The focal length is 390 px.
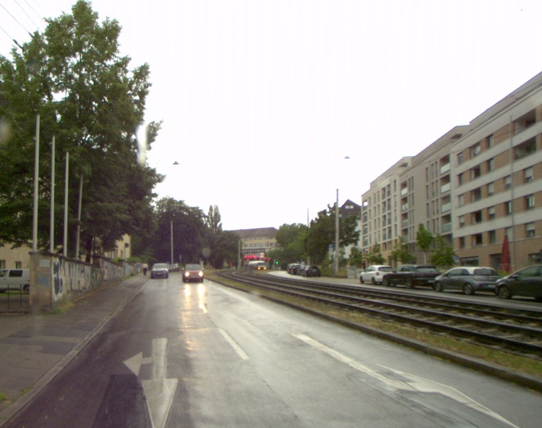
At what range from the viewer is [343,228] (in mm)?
52802

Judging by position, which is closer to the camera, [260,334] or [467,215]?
[260,334]

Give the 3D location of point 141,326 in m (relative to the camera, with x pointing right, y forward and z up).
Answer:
(-3.51, 10.04, -3.04)

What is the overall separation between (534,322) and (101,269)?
1766 centimetres

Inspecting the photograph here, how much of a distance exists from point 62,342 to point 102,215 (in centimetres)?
1219

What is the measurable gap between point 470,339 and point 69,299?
11.6 metres

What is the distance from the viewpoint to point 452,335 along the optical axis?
9.38m

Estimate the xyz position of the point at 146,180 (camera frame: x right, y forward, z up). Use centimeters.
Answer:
(-790, 2424, 221)

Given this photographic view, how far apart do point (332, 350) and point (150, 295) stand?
536 inches

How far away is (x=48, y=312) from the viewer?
33.8 feet

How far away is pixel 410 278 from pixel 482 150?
3951 centimetres

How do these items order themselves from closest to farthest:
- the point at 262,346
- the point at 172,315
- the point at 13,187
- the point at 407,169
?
the point at 262,346, the point at 172,315, the point at 13,187, the point at 407,169

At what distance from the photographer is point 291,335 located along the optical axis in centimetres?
902

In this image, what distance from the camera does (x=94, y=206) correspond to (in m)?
17.6

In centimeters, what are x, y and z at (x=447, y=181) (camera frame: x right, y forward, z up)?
(2459, 6932, 424)

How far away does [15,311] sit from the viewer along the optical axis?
1132cm

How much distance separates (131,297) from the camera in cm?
1716

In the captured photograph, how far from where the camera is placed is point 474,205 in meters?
60.4

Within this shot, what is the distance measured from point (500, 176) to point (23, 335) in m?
57.4

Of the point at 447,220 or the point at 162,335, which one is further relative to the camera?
the point at 447,220

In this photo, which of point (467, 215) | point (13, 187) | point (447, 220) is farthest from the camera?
point (447, 220)

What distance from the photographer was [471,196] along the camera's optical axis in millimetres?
61490

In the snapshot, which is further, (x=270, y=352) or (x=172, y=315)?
(x=172, y=315)
